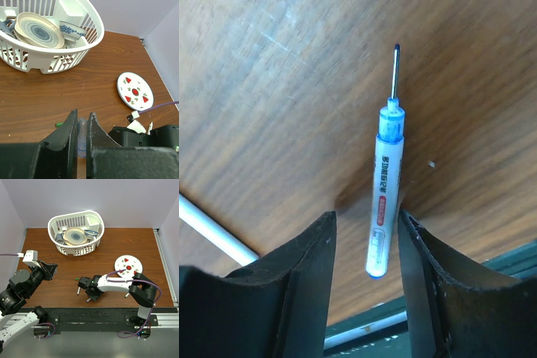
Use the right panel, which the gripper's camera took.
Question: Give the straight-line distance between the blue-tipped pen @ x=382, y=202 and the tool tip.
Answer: 0.7 in

